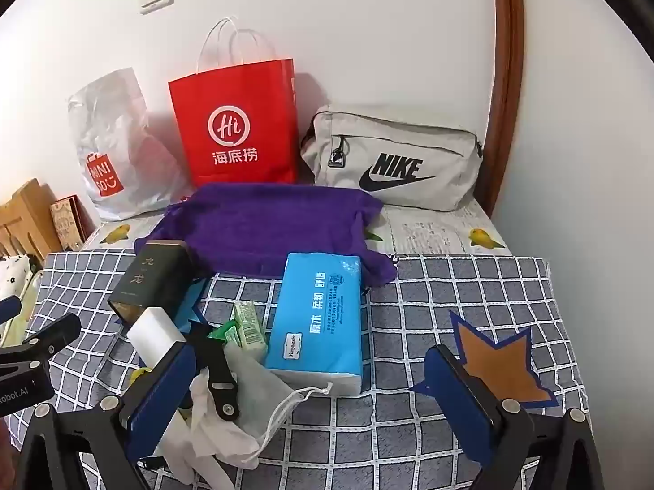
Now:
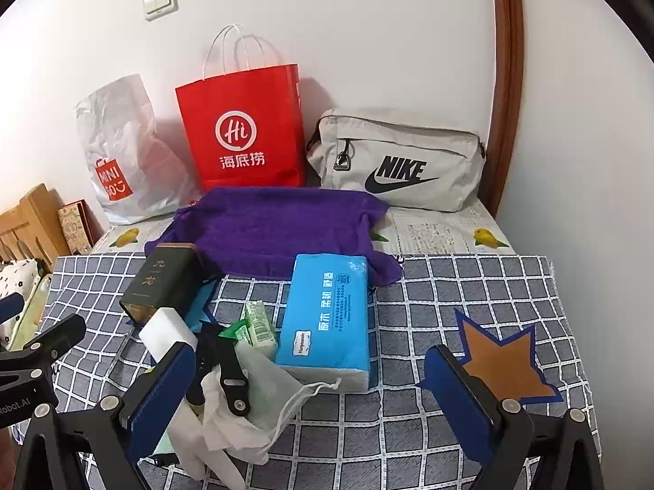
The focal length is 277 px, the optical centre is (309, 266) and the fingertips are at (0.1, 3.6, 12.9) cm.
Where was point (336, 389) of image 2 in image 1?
[328, 394]
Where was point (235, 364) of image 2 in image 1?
[223, 366]
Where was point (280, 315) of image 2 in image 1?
[271, 316]
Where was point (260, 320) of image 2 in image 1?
[249, 322]
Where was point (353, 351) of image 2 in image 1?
[345, 354]
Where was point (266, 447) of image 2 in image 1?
[255, 453]
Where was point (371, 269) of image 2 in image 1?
[365, 269]
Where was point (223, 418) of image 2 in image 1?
[211, 423]
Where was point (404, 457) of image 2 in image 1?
[396, 463]
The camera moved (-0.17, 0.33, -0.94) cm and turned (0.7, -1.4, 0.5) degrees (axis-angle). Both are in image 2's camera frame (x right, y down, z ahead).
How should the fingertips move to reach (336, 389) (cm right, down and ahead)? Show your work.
Same point in image 1: (328, 394)
Lens distortion: small
Without the rotation = (328, 394) rotated by (-0.7, 1.4, -0.5) degrees = (336, 398)
Disparity in y = 398 − 389 = 9 px, too small to triangulate
Estimated depth ≈ 26.0 cm
Right of the camera ≈ 2.8 cm
Down from the camera ≈ 12.5 cm
Offset = (right, down, depth) − fingertips = (2.8, 12.5, 26.0) − (0.1, 3.6, 12.9) = (2.7, 8.9, 13.1) cm
Would the fingertips close on that exact spot? no
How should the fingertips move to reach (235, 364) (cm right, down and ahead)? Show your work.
Same point in image 1: (223, 366)
Lens distortion: small
Without the rotation = (223, 366) rotated by (-0.7, 1.4, -0.5) degrees = (231, 370)
Disparity in y = 370 − 364 = 6 px, too small to triangulate
Estimated depth ≈ 24.6 cm
Right of the camera ≈ -7.1 cm
Down from the camera ≈ 9.3 cm
Offset = (right, down, depth) − fingertips = (-7.1, 9.3, 24.6) − (0.1, 3.6, 12.9) = (-7.2, 5.7, 11.7) cm
Would the fingertips close on that exact spot? no
